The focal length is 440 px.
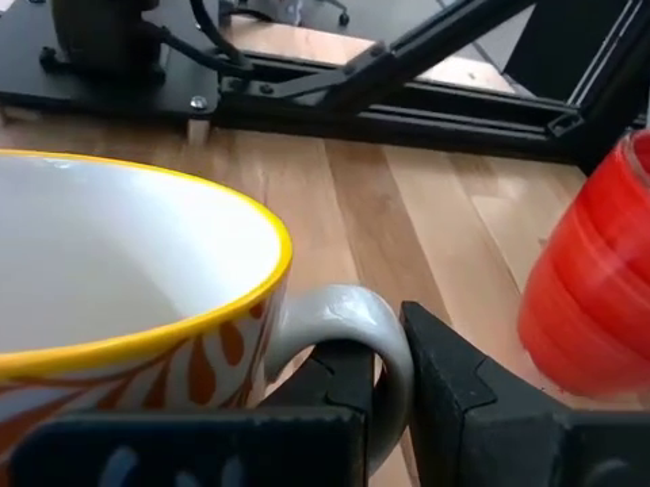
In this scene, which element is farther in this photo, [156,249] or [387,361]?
[156,249]

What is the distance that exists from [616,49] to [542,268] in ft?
0.733

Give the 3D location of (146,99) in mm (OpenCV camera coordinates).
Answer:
(-99, -81, 251)

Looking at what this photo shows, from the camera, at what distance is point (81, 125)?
0.856ft

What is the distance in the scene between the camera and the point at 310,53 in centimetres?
39.7

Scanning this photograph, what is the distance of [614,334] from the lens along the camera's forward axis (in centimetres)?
16.1

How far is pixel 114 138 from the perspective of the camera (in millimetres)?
259

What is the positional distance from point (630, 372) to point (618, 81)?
24.2 cm

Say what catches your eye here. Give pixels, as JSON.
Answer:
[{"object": "yellow-rimmed mug", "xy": [76, 311]}]

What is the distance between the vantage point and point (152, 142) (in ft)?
0.866

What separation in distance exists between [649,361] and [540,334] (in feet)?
0.149

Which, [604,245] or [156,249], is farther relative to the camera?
[604,245]

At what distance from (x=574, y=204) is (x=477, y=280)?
77 mm

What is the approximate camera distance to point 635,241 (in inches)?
5.68

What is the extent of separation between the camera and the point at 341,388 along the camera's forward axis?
0.064 meters

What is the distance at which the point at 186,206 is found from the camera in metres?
0.126

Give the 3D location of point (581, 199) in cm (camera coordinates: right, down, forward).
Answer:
(10.6, -1.8, 17.5)

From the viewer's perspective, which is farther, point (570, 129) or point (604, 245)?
point (570, 129)
